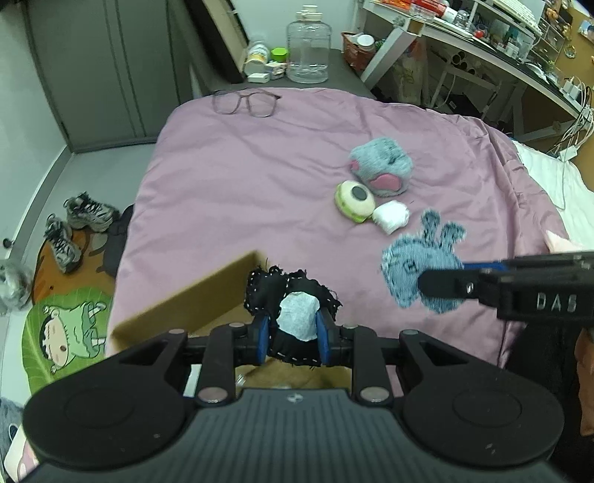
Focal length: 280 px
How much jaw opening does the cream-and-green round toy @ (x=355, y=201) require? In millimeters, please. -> Side to side, the width of the cream-and-green round toy @ (x=355, y=201) is about 65 millimeters.
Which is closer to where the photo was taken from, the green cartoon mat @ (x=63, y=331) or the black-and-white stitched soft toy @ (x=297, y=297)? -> Of the green cartoon mat @ (x=63, y=331) and the black-and-white stitched soft toy @ (x=297, y=297), the shallower in depth is the black-and-white stitched soft toy.
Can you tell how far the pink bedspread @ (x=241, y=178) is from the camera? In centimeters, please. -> Looking through the camera, the pink bedspread @ (x=241, y=178) is about 40.3 centimeters away.
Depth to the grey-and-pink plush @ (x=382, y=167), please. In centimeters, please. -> In camera coordinates, the grey-and-pink plush @ (x=382, y=167) has a depth of 36.9 centimeters.
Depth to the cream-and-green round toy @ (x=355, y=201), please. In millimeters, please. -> The cream-and-green round toy @ (x=355, y=201) appears at a camera distance of 374 millimeters.
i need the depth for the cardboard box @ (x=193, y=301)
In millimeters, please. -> The distance between the lens and the cardboard box @ (x=193, y=301) is 235 millimeters.
